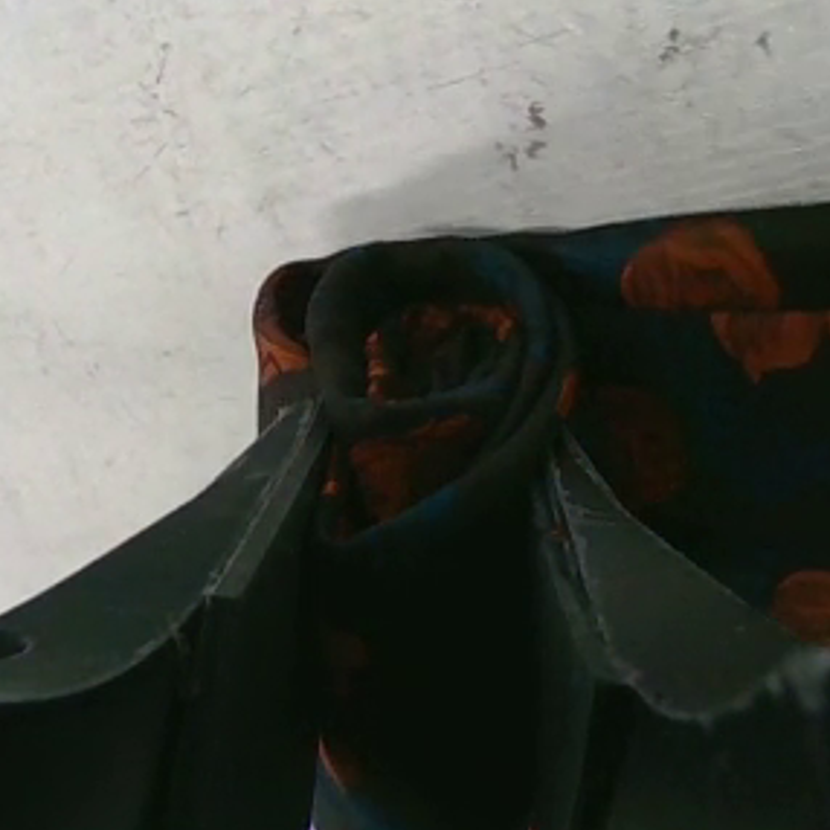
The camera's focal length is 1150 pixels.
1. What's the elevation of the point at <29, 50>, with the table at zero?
0.000 m
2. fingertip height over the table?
0.034 m
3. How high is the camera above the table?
0.144 m
